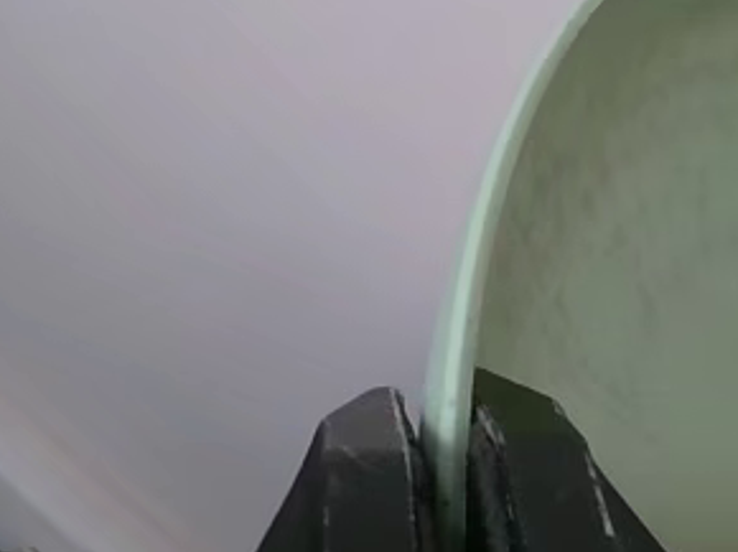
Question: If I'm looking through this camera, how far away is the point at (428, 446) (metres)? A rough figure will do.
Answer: ~0.08 metres

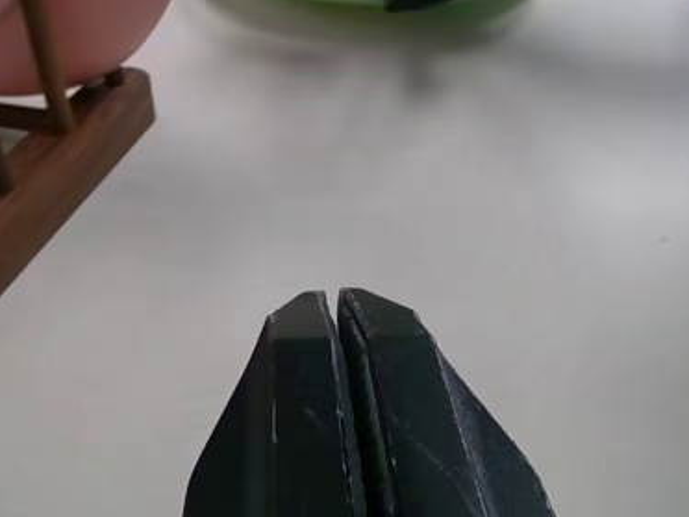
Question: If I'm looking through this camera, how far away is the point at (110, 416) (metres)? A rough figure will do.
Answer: ~0.18 metres

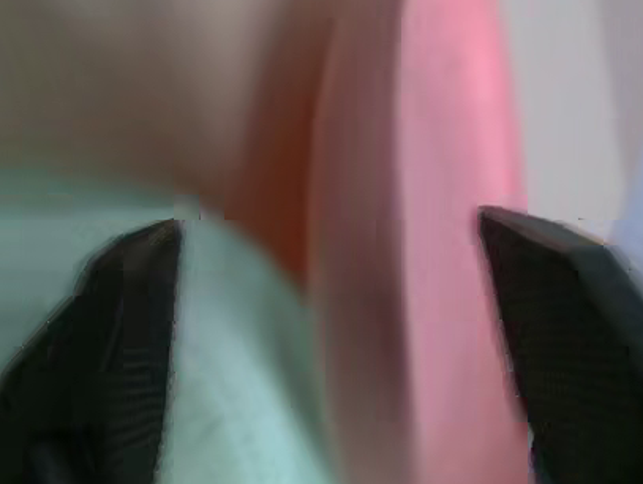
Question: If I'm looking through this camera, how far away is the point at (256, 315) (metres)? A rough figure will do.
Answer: ~0.15 metres

